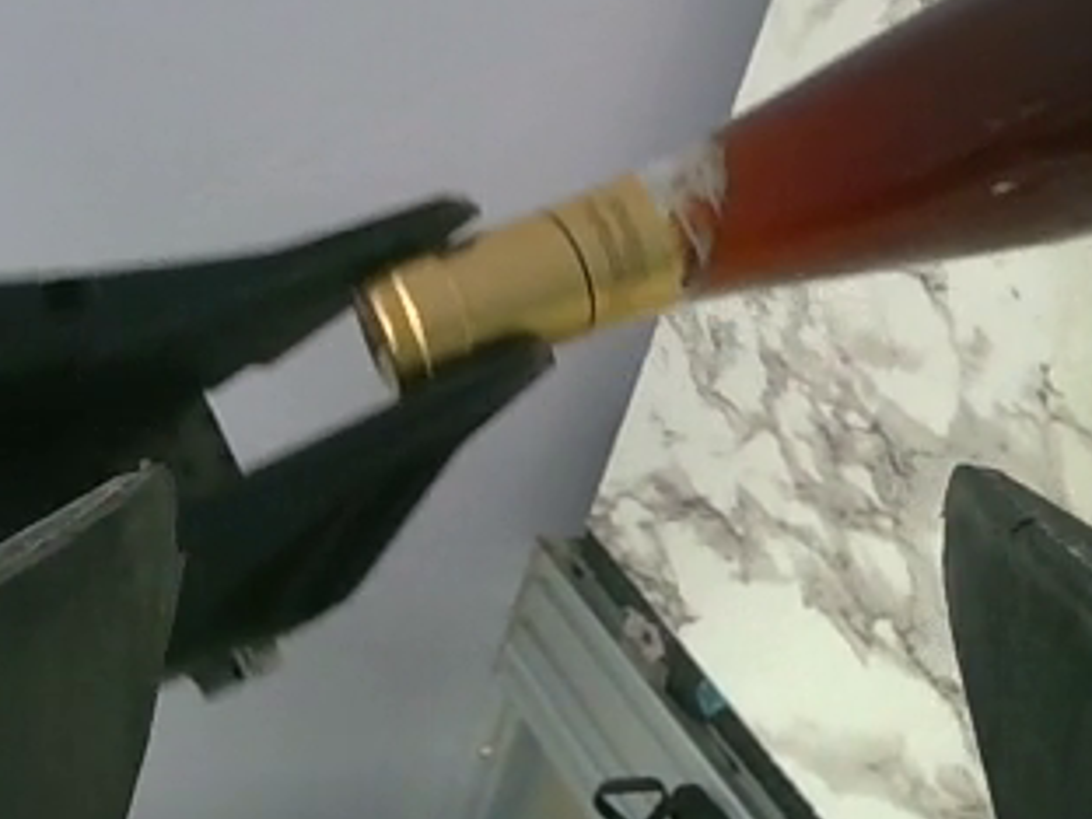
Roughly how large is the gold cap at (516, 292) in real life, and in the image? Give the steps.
True span: about 6.7 cm
Opposite edges: (369, 349), (676, 231)
Span in pixels = sqrt((676 - 369)^2 + (349 - 231)^2) = 329 px
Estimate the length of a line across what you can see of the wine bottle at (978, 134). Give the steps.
True span: about 5.8 cm
Opposite edges: (935, 4), (1016, 246)
Span in pixels = sqrt((1016 - 935)^2 + (246 - 4)^2) = 255 px
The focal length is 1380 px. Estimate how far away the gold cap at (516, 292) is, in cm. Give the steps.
Depth = focal length * true span / span in pixels = 1380 * 6.7 / 329 = 28.1 cm
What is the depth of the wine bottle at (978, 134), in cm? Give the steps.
Depth = focal length * true span / span in pixels = 1380 * 5.8 / 255 = 31.4 cm
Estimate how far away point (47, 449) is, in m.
0.255
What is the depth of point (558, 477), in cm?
80.1
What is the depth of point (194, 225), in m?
0.641
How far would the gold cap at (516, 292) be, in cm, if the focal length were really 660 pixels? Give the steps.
Depth = focal length * true span / span in pixels = 660 * 6.7 / 329 = 13.4 cm
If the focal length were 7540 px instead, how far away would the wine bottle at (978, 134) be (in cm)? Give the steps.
Depth = focal length * true span / span in pixels = 7540 * 5.8 / 255 = 171.5 cm
